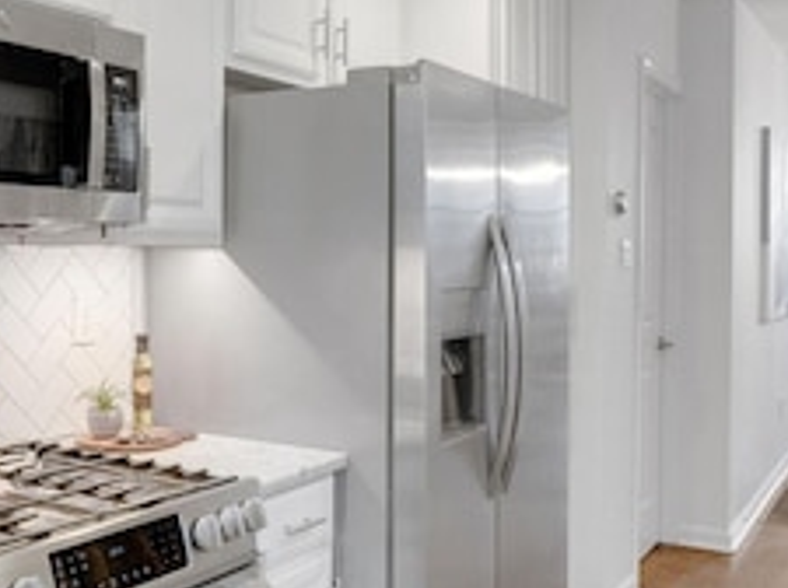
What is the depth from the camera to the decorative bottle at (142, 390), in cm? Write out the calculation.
Opposite edges: (142, 332), (142, 435)
Real size parallel to the image plane ≈ 24.8 cm
Size in pixels = 435 - 332 = 103 px
Focal length ≈ 1060 px
Depth = focal length · real size / size in pixels = 1060 · 24.8 / 103 = 255.2 cm
